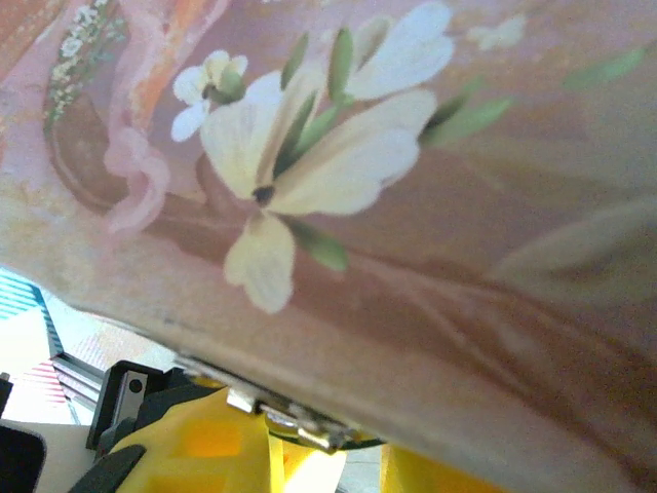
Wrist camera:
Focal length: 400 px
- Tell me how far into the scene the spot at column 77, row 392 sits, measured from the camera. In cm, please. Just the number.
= 61.9
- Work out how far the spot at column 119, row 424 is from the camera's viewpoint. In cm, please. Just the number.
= 14.8
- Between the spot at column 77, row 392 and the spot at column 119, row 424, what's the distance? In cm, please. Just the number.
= 58.4
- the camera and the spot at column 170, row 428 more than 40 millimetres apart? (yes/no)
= yes
